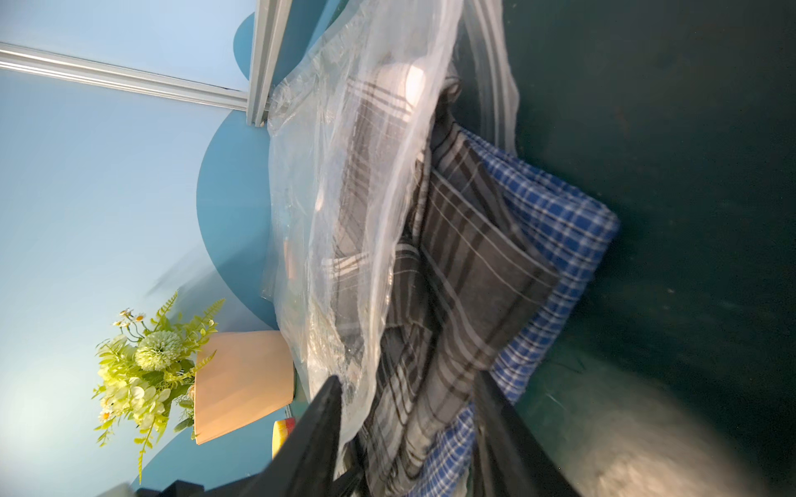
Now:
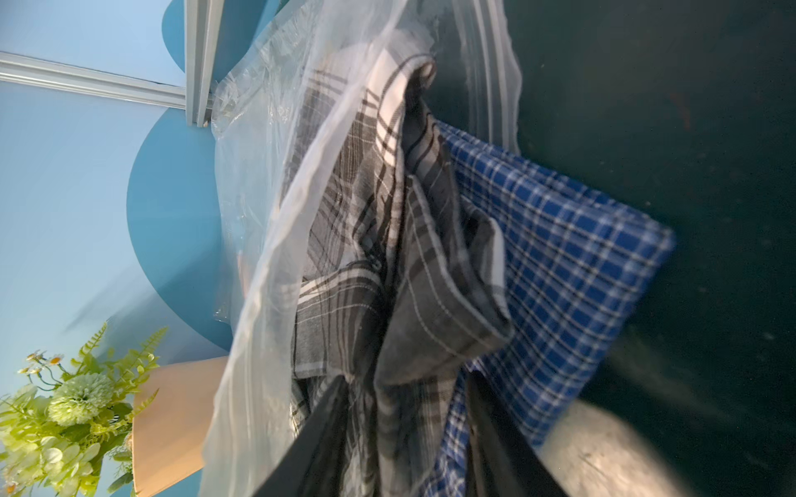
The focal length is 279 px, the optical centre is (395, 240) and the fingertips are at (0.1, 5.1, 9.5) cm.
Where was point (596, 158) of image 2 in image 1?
[566, 159]
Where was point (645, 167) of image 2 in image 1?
[598, 166]
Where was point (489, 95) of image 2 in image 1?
[495, 107]
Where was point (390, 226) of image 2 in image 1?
[416, 211]
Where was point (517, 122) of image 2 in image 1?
[515, 130]
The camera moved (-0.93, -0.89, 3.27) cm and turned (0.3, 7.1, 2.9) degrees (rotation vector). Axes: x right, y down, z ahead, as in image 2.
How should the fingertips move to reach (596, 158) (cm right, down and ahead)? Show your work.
Match in image 1: (566, 159)
Lens distortion: small
With the camera's turn undone = (566, 159) rotated by (-0.3, -7.1, -2.9) degrees = (518, 158)
Disparity in x = 518 − 596 = -78 px
Pixels from centre = 518 − 395 = 123 px
Depth = (focal length × move right − pixels from centre × move ahead) / disparity = (279 × (-0.93) − 123 × 3.27) / (-78) = (-259.47 − 402.21) / (-78) = -661.68 / (-78) = 8.5 cm
Right of the camera ≈ 6.1 cm
Down from the camera ≈ -2.3 cm
From the fingertips = (right, down, depth) − fingertips = (6.1, -2.3, 8.5) − (0.1, 5.1, 9.5) = (6.0, -7.4, -1.0) cm
Is that point where the fingertips would close? no
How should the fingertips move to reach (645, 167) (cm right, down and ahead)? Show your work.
Match in image 1: (598, 166)
Lens distortion: small
With the camera's turn undone = (598, 166) rotated by (-0.3, -7.1, -2.9) degrees = (546, 165)
Disparity in x = 546 − 645 = -99 px
Pixels from centre = 546 − 395 = 151 px
Depth = (focal length × move right − pixels from centre × move ahead) / disparity = (279 × (-0.93) − 151 × 3.27) / (-99) = (-259.47 − 493.77) / (-99) = -753.24 / (-99) = 7.6 cm
Right of the camera = (x − centre x) × depth / focal length = (645 − 395) × 7.6 / 279 = 6.8 cm
Down from the camera = (y − centre y) × depth / focal length = (167 − 240) × 7.6 / 279 = -2.0 cm
From the fingertips = (right, down, depth) − fingertips = (6.8, -2.0, 7.6) − (0.1, 5.1, 9.5) = (6.7, -7.1, -1.9) cm
Is that point where the fingertips would close? no
